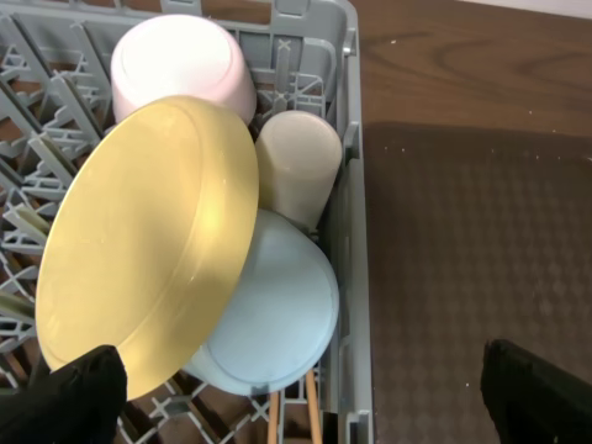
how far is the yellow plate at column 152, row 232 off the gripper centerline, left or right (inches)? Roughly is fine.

About 3 inches left.

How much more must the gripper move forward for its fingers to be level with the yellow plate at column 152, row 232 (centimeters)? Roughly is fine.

It's 10 centimeters.

